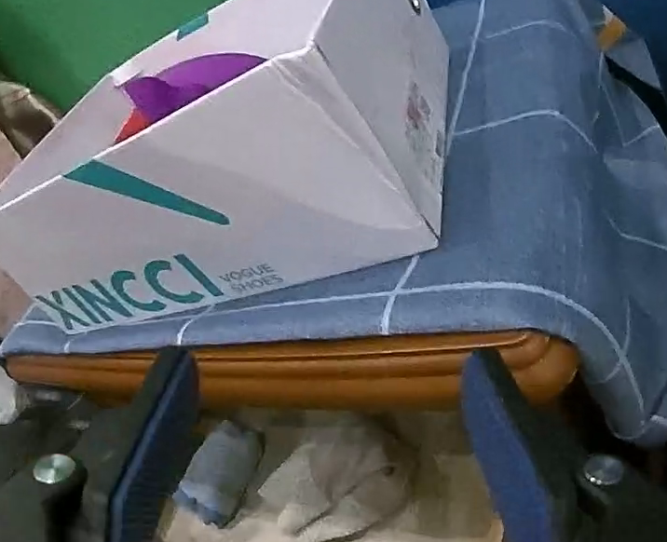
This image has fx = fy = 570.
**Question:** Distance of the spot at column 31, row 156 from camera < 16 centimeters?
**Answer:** No.

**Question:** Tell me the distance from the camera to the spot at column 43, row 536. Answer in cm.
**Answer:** 6.6 centimeters.

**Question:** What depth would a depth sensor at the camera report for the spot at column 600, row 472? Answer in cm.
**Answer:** 8.1 centimeters.

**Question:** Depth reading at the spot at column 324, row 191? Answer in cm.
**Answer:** 24.7 centimeters.

